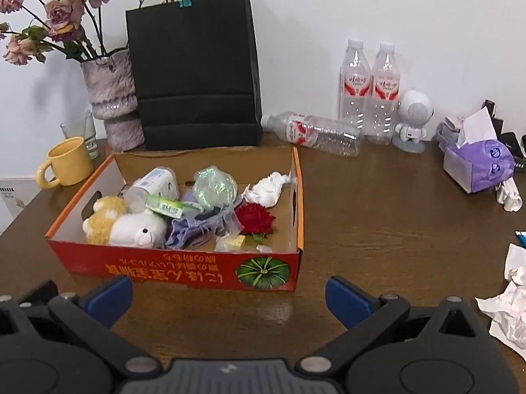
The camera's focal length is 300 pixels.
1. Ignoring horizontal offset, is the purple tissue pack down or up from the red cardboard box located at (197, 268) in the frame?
Up.
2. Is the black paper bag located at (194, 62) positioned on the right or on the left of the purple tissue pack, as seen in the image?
Left.
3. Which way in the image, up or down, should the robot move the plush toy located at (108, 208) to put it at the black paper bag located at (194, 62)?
Up.
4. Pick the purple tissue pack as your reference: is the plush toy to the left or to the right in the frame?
Left.
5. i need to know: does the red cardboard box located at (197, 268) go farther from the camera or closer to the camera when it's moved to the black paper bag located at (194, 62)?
Farther.
